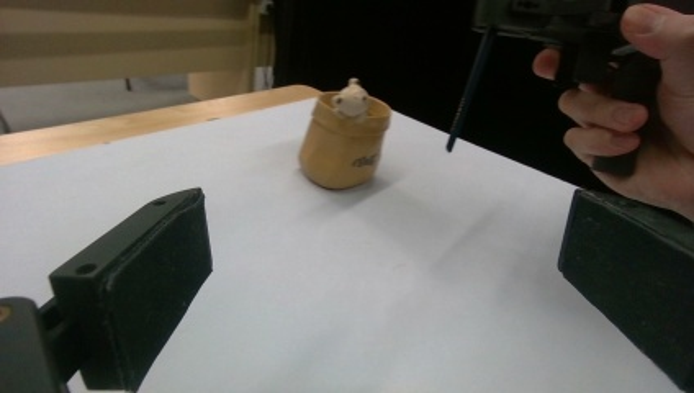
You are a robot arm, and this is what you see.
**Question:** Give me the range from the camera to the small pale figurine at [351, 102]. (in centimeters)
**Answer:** about 30.0 cm

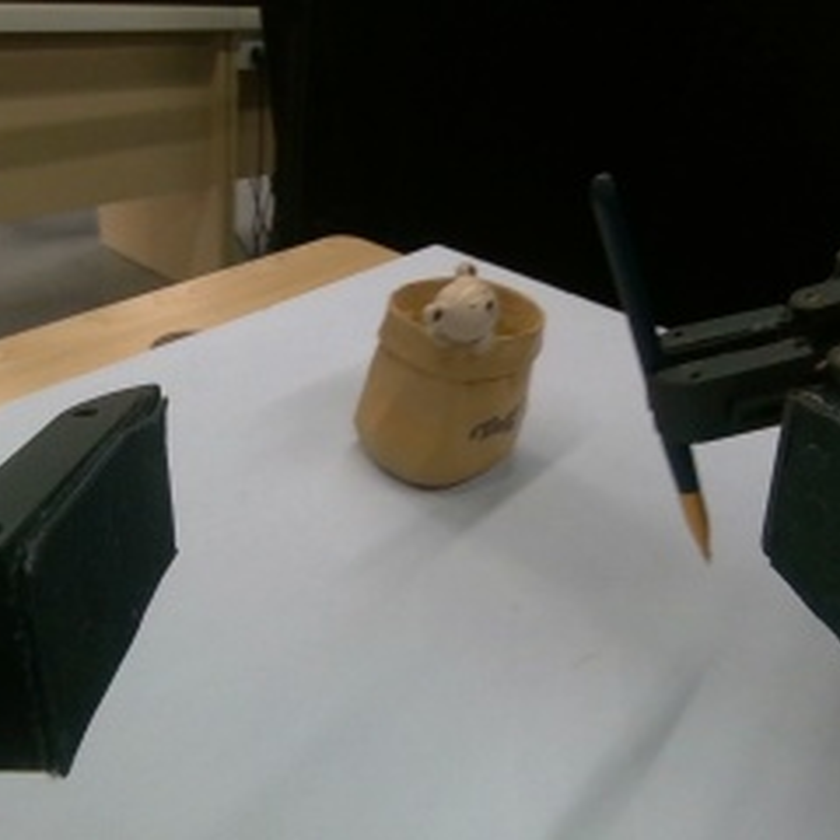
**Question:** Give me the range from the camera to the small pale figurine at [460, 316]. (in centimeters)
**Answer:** about 30.7 cm

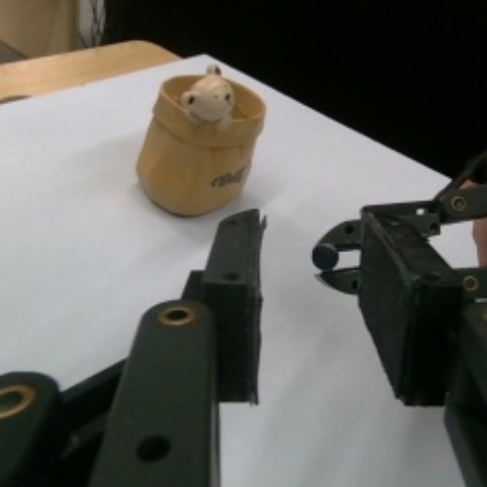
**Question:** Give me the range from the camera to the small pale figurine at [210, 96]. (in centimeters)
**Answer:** about 25.7 cm

